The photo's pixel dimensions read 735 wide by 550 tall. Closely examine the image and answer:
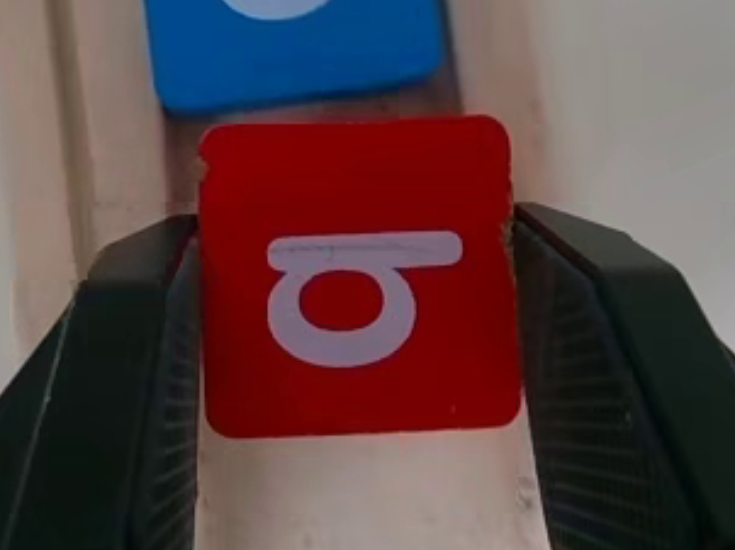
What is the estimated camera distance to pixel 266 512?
0.11 meters

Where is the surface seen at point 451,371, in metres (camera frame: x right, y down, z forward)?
(0.008, 0.009, 0.098)

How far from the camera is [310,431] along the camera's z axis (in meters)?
0.10

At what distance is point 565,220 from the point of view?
0.308 ft

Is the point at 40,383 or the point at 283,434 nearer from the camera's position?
the point at 40,383

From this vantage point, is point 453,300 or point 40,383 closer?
point 40,383

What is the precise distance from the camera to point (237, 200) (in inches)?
3.72

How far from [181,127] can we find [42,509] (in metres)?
0.06

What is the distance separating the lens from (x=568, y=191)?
0.363ft

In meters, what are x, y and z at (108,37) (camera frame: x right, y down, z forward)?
(-0.031, -0.028, 0.109)

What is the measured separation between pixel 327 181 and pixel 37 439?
41 mm

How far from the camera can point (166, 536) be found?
71 mm

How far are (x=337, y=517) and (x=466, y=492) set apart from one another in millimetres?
15

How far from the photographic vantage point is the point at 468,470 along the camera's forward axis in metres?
0.11

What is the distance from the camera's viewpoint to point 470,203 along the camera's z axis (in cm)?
9.6

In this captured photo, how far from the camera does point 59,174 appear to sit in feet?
0.36

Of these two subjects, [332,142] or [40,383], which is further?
[332,142]

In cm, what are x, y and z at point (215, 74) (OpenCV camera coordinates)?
(-1.7, -2.3, 10.6)

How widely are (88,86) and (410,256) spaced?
0.145 feet
